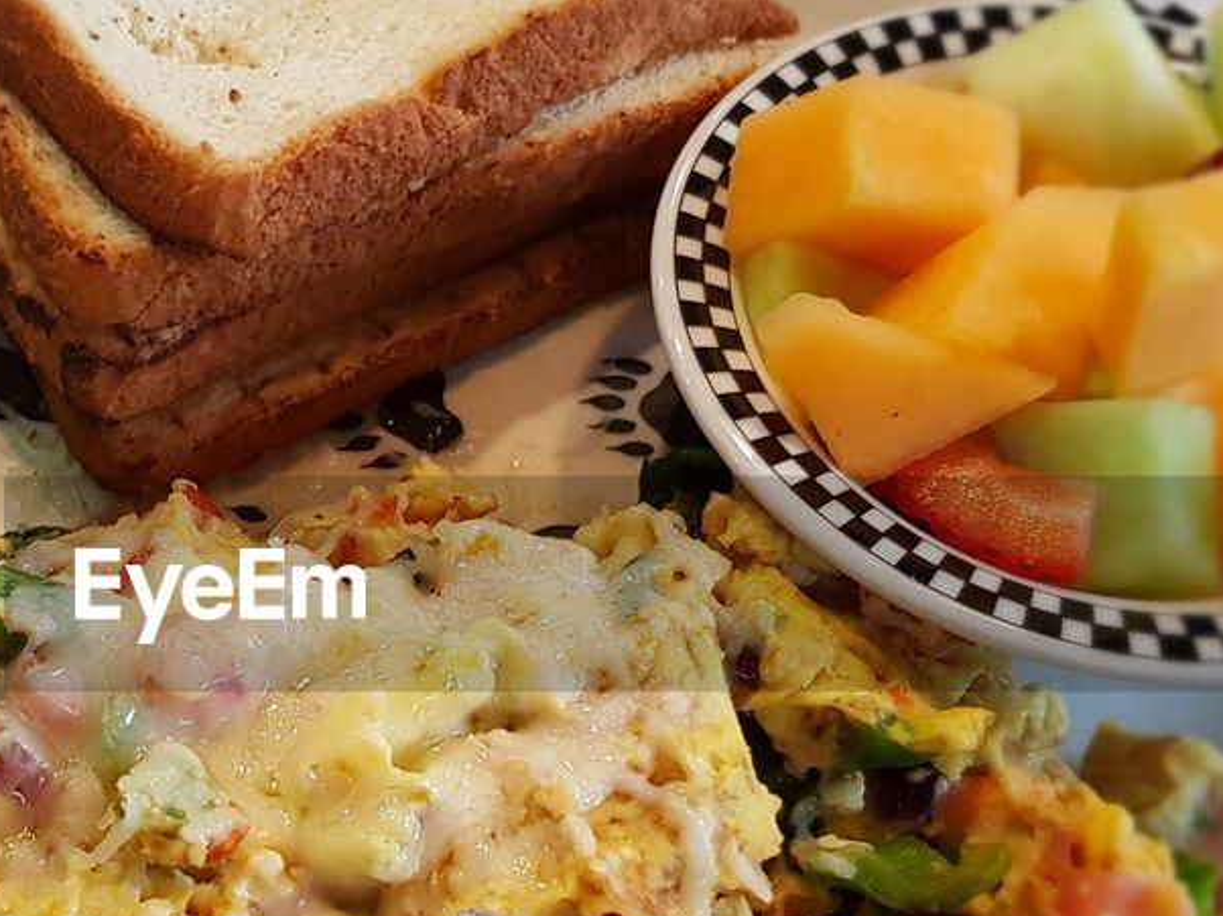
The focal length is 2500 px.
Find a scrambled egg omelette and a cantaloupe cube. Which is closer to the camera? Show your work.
Scrambled egg omelette: at (311, 849), depth ≈ 27.4 cm
Cantaloupe cube: at (870, 171), depth ≈ 31.5 cm
Comparison: 27.4 < 31.5
Closer: scrambled egg omelette
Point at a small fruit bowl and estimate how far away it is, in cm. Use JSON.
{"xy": [963, 561], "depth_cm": 29.8}
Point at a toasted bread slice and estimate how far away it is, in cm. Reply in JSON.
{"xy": [218, 287], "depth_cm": 33.5}
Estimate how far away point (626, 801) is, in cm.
27.9
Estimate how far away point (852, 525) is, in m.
0.300
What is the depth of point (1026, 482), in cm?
30.5
